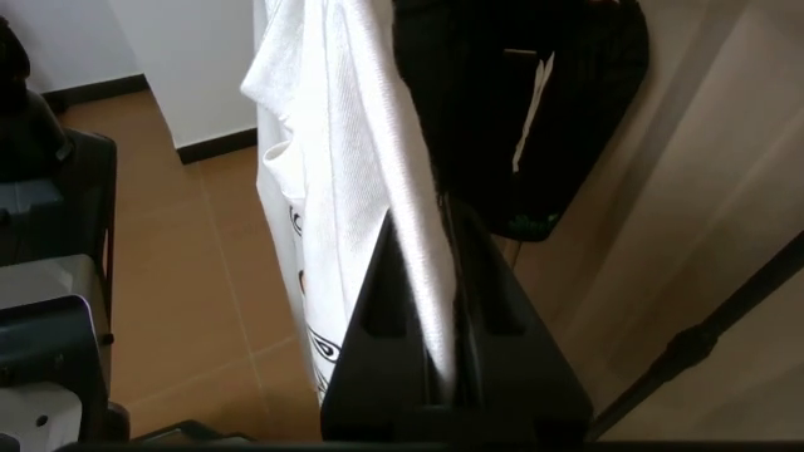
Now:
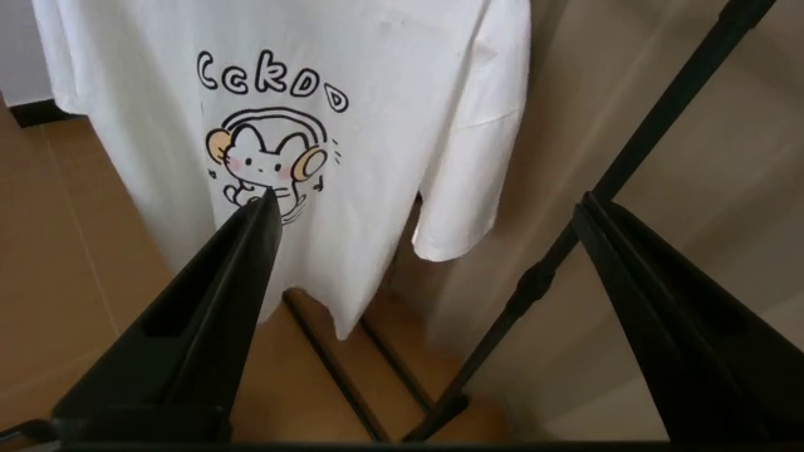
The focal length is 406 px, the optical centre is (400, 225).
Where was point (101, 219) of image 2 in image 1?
[239, 244]
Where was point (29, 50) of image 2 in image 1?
[195, 103]
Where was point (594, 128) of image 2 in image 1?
[753, 177]
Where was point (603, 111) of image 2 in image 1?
[766, 159]
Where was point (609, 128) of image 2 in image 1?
[774, 178]
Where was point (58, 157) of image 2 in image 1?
[208, 190]
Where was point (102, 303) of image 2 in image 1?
[237, 320]
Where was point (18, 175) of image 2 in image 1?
[179, 205]
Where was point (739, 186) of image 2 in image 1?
out of view
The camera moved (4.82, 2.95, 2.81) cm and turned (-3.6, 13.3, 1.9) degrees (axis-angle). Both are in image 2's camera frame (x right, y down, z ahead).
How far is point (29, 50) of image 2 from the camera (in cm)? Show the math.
Same point in image 1: (195, 103)
Lens distortion: too large to triangulate
Depth ≈ 136.6 cm
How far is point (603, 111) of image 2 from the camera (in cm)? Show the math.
Same point in image 1: (766, 159)
Lens distortion: small
With the camera's turn undone = (766, 159) rotated by (3.6, -13.3, -1.9) degrees = (623, 136)
Disparity in y = 136 - 111 = 25 px
Pixels from centre = 136 - 225 = -89 px
Depth = (focal length × move down - pixels from centre × move ahead) / disparity = (406 × 2.95 - (-89) × 2.81) / 25 = (1197.7 - (-250.09)) / 25 = 1447.79 / 25 = 57.9 cm
